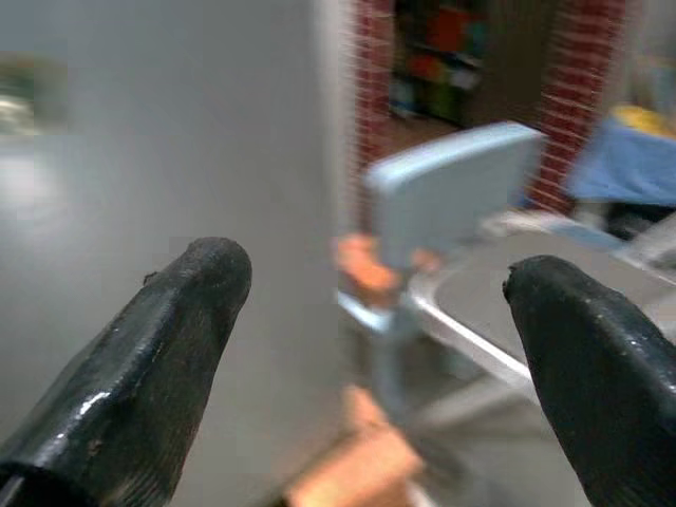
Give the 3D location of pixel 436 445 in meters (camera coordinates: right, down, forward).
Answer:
(0.210, 0.414, 0.890)

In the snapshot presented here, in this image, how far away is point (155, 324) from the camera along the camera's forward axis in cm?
6.5

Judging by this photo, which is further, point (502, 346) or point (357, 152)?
point (357, 152)

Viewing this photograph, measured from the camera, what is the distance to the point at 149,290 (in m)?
0.073

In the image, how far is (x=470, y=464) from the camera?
0.856 meters

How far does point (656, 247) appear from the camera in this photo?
0.775 metres

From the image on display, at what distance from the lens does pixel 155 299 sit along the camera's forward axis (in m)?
0.070

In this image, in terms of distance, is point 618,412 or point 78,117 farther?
point 78,117

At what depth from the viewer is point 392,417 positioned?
949mm

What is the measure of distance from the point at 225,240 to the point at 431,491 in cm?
89.3

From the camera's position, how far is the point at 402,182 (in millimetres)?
617

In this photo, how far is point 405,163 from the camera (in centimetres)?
61.0

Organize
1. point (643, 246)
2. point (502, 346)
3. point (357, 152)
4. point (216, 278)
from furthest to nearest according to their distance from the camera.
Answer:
1. point (357, 152)
2. point (643, 246)
3. point (502, 346)
4. point (216, 278)

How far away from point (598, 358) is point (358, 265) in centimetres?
80.0

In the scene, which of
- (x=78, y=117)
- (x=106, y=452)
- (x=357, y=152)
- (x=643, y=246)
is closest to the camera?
(x=106, y=452)

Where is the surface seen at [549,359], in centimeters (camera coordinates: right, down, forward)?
(4.3, 2.2, 8.4)

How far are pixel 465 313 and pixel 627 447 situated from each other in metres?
0.632

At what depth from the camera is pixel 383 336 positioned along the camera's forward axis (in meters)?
0.841

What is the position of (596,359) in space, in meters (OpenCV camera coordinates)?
(0.043, 0.018, 0.070)

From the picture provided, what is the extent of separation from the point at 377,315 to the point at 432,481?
1.141 ft

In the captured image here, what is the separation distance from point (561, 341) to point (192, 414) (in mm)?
70

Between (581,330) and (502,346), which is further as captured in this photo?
(502,346)

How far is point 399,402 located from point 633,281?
0.527 metres
